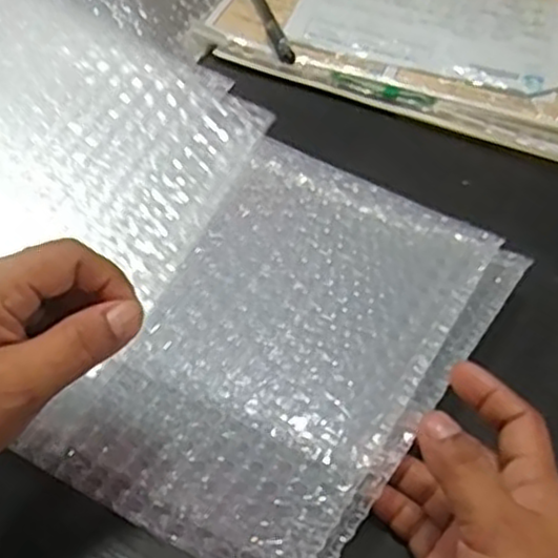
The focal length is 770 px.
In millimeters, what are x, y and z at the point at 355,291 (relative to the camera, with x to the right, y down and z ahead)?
(38, 6, 383)

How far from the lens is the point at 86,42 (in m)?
0.468

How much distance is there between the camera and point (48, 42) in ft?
1.498

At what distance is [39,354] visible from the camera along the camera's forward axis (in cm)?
27.4

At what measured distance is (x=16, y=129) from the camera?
0.419m

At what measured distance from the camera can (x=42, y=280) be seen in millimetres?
284

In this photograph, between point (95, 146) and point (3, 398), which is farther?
point (95, 146)

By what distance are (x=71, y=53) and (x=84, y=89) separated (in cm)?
3.1

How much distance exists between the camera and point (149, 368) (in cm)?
36.7

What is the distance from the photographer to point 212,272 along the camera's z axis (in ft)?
1.305

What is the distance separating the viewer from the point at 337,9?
63.0cm

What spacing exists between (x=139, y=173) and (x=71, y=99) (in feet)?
0.208

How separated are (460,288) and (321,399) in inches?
4.02

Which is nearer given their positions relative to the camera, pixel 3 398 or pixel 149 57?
pixel 3 398

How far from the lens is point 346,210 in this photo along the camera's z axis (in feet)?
1.400

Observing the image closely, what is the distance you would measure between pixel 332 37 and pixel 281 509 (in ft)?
1.325

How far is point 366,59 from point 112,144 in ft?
0.808

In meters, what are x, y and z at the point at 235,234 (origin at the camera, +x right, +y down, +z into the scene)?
(-0.023, -0.024, 0.411)

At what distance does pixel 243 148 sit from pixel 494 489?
0.242 metres

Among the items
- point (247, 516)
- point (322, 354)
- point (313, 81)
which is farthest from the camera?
point (313, 81)

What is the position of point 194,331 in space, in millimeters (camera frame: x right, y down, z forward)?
(-41, 26, 377)

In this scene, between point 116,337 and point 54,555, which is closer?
point 116,337

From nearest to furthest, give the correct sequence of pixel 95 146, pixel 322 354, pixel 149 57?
pixel 322 354
pixel 95 146
pixel 149 57
